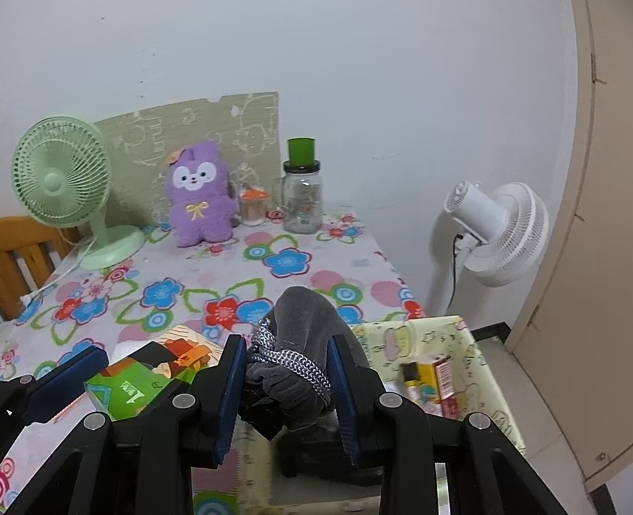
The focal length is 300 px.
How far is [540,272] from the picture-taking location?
3.266 ft

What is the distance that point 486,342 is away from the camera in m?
1.257

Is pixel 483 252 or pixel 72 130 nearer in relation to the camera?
pixel 72 130

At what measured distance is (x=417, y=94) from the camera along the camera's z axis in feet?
2.072

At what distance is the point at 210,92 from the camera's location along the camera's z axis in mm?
544

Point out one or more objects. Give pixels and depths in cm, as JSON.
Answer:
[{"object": "yellow bin", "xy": [478, 358], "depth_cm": 21.9}, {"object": "grey drawstring pouch", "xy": [305, 324], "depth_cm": 11.8}]

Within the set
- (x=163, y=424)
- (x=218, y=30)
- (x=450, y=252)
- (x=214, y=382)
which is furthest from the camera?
(x=450, y=252)

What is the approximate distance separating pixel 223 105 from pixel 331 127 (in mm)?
246

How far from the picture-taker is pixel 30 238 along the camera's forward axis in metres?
0.535

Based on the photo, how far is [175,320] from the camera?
1.262ft

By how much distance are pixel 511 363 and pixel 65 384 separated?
154.1cm

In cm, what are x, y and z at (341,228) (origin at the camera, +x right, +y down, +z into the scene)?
(5.2, -6.0, 62.6)

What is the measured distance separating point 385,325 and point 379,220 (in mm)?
569

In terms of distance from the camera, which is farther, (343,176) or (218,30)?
(343,176)

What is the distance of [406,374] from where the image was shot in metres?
0.258

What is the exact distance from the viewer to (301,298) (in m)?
0.129

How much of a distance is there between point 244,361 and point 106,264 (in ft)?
1.834

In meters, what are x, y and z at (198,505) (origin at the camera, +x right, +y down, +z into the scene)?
(-0.097, 0.218, 0.182)
